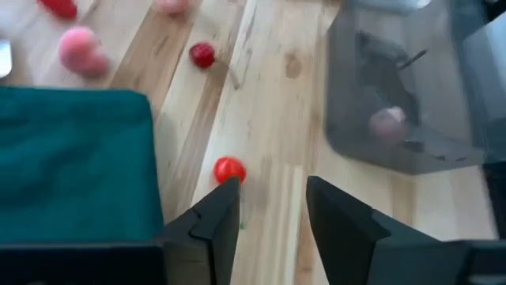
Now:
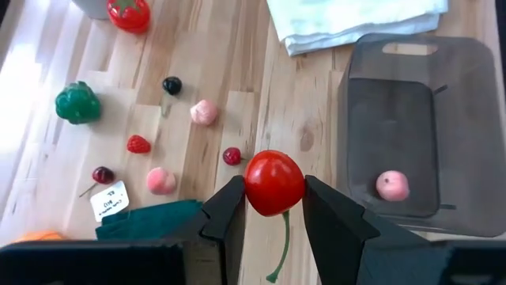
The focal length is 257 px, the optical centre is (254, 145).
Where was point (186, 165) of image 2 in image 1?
[131, 51]
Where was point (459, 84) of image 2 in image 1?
[440, 49]
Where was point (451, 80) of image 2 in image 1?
[432, 45]
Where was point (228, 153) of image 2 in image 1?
[198, 47]
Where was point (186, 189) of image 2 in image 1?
[124, 81]
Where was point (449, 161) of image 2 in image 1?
[428, 122]
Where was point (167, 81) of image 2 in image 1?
out of view
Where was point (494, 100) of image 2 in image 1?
[482, 51]
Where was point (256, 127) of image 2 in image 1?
[236, 38]
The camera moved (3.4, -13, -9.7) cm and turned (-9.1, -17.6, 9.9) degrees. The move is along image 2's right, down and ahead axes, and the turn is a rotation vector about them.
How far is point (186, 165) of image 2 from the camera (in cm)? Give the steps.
Match in image 1: (131, 51)
Lens distortion: small
With the camera's turn undone = (131, 51) rotated by (9.1, 17.6, -9.9) degrees = (196, 30)
Parallax in y = 30 - 165 = -135 px
Pixels from centre = 30 - 145 = -115 px
Depth = (focal length · move down - pixels from centre · move ahead) / parallax = (257 · (-13) - (-115) · (-9.7)) / (-135) = (-3341 - 1115.5) / (-135) = -4456.5 / (-135) = 33.0 cm
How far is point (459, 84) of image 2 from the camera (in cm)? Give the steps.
Match in image 1: (440, 49)
Lens distortion: small
With the camera's turn undone = (440, 49) rotated by (9.1, 17.6, -9.9) degrees = (599, -105)
Parallax in y = -105 - 84 = -189 px
Pixels from centre = -105 - 145 = -250 px
Depth = (focal length · move down - pixels from centre · move ahead) / parallax = (257 · (-13) - (-250) · (-9.7)) / (-189) = (-3341 - 2425) / (-189) = -5766 / (-189) = 30.5 cm
